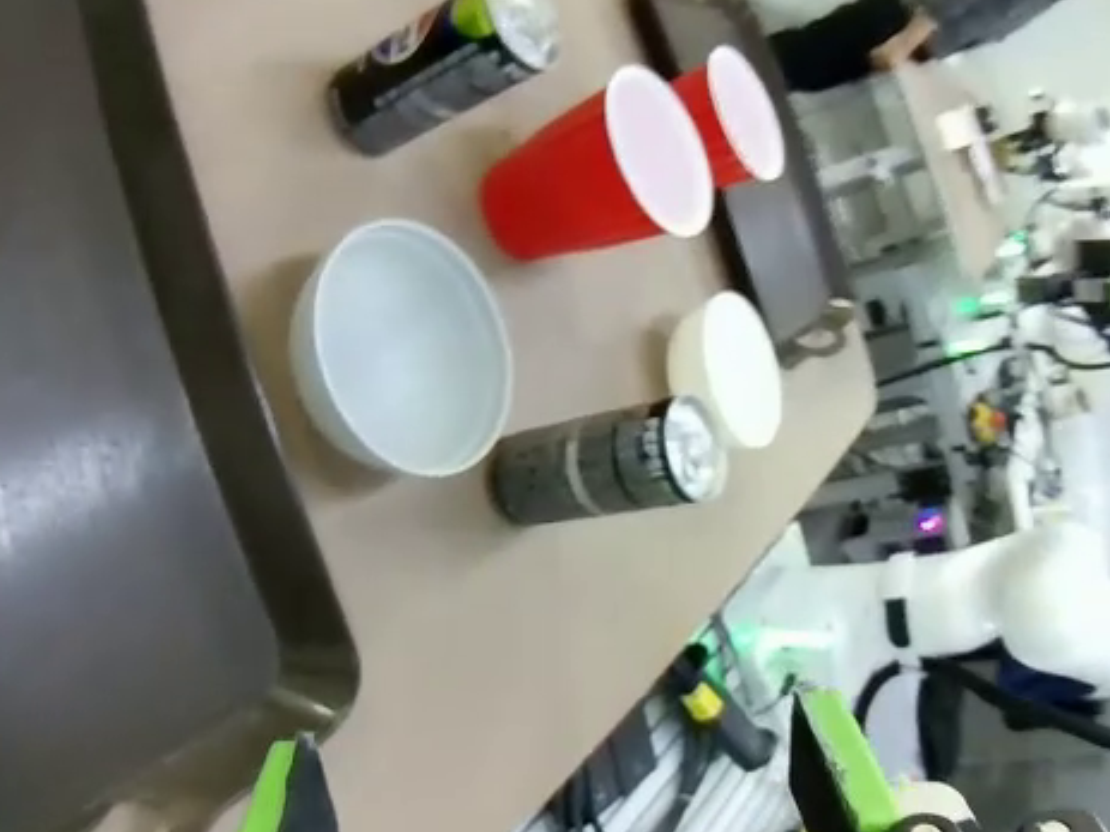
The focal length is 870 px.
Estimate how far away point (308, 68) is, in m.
0.430
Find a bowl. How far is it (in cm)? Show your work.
Pixel: (401, 346)
Endpoints: (401, 221), (401, 471)
Apparent size = 471 - 221 = 250 px
True size ≈ 11.6 cm
Depth = focal length * true size / apparent size = 870 * 11.6 / 250 = 40.4 cm
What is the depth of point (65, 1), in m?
0.312
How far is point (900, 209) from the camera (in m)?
2.684
